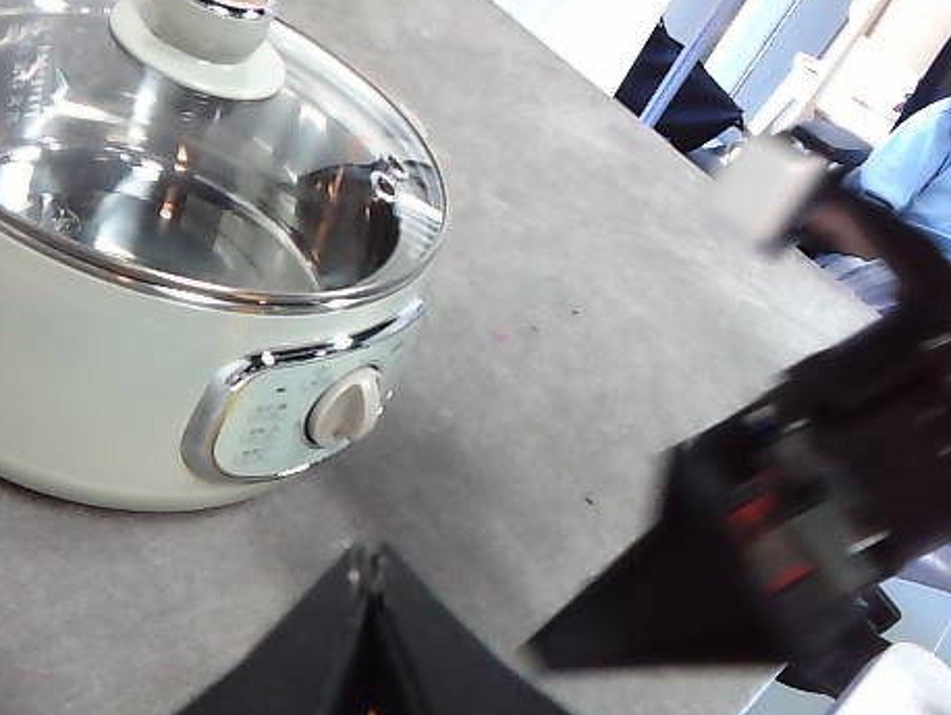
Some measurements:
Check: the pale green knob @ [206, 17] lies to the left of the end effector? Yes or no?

Yes

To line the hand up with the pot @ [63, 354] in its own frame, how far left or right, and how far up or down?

Left by 10.7 cm, down by 3.4 cm

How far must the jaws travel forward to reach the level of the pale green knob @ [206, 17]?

26.6 cm

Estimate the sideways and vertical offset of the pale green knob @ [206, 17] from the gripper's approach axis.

Left by 6.0 cm, up by 7.6 cm

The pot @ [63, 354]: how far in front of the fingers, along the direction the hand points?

20.6 cm

